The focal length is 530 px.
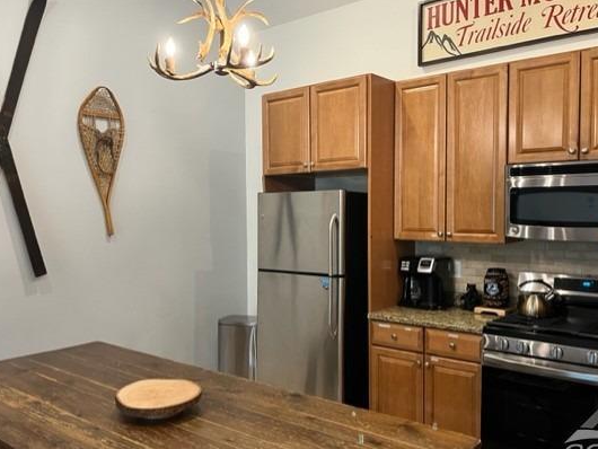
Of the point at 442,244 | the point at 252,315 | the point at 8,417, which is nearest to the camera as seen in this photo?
the point at 8,417

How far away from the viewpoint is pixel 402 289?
351cm

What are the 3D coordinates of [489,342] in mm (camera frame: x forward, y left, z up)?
(2668, -959, -595)

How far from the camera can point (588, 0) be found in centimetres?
294

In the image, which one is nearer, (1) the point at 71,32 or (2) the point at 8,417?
(2) the point at 8,417

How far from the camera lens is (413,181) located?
3.34 meters

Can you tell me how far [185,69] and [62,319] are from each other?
6.68ft

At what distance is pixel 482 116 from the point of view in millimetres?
3039

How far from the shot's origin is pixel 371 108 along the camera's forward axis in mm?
3243

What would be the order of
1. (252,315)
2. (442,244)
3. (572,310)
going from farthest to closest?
(252,315) > (442,244) > (572,310)

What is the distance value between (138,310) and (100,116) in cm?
137

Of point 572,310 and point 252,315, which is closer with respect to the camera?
point 572,310

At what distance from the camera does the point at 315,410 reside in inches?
72.6

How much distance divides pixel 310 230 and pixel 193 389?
5.46 feet

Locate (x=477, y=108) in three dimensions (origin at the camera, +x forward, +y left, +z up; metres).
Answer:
(3.06, -1.03, 0.66)

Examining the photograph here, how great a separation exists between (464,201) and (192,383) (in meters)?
1.92

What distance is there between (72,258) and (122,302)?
0.49m

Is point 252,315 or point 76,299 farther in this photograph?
point 252,315

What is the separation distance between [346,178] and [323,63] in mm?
954

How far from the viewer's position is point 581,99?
272 centimetres

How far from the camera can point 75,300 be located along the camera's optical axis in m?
3.44

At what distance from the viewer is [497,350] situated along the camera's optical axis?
8.68 feet

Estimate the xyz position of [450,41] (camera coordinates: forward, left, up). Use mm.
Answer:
(3453, -981, 1185)
